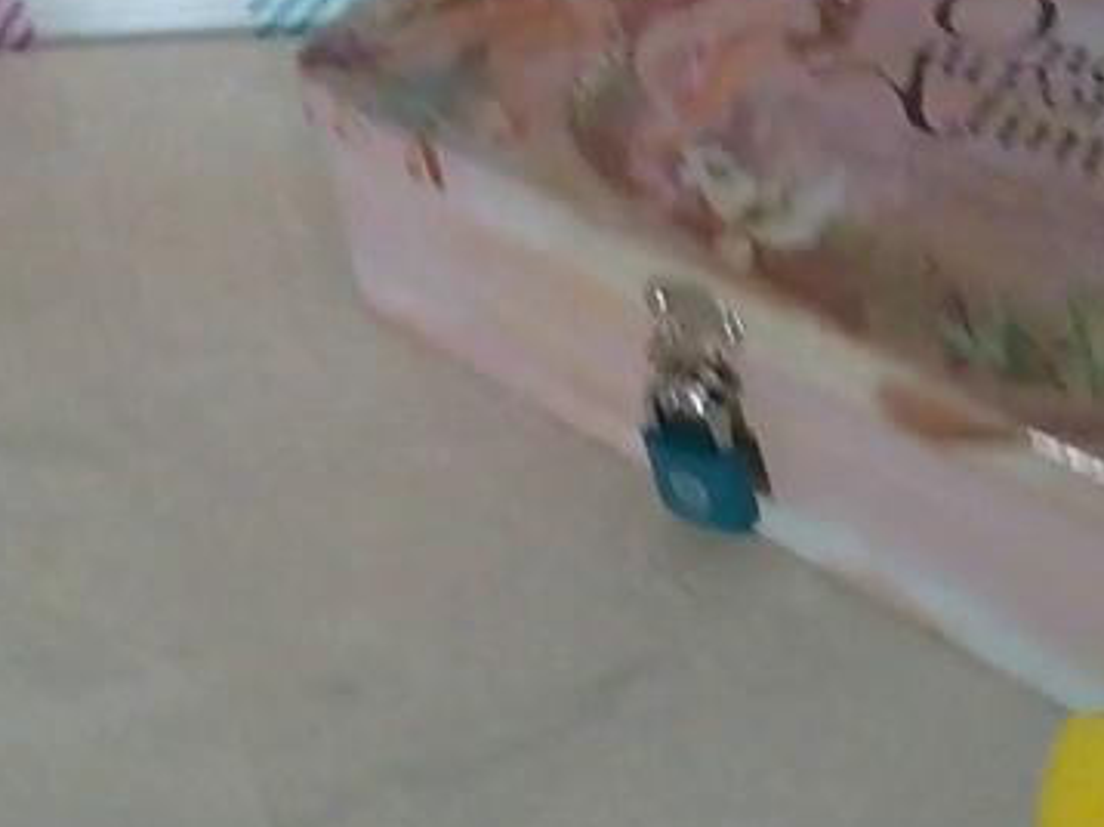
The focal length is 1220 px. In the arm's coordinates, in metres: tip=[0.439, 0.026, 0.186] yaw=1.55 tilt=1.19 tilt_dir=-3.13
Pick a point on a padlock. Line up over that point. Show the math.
Padlock: at (701, 458)
Where the gripper would land: below the picture
Gap right in the picture: about 0.050 m
Gap up in the picture: about 0.126 m
Picture right, in the arm's axes = (cos(yaw), sin(yaw)) = (cos(1.55), sin(1.55)) = (0.021, 1.000)
Picture up, in the arm's axes = (-sin(yaw), cos(yaw)) = (-1.000, 0.021)
Move = gap right * picture right + gap up * picture up = 0.050 * (0.021, 1.000) + 0.126 * (-1.000, 0.021) = (-0.125, 0.053) m
Goal = tip + move = (0.439, 0.026) + (-0.125, 0.053) = (0.314, 0.079) m
Distance to move = sqrt((-0.125)^2 + 0.053^2) = 0.136 m
Lined up before the move (within 0.02 m)? 0.136 >= 0.02, so no
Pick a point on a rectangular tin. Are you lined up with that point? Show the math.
Rectangular tin: at (923, 202)
Where the gripper would land: below the picture
Gap right in the picture: about 0.096 m
Gap up in the picture: about 0.150 m
Picture right, in the arm's axes = (cos(yaw), sin(yaw)) = (cos(1.55), sin(1.55)) = (0.021, 1.000)
Picture up, in the arm's axes = (-sin(yaw), cos(yaw)) = (-1.000, 0.021)
Move = gap right * picture right + gap up * picture up = 0.096 * (0.021, 1.000) + 0.150 * (-1.000, 0.021) = (-0.148, 0.099) m
Goal = tip + move = (0.439, 0.026) + (-0.148, 0.099) = (0.291, 0.125) m
Distance to move = sqrt((-0.148)^2 + 0.099^2) = 0.178 m
Lined up (within 0.02 m)? 0.178 >= 0.02, so no
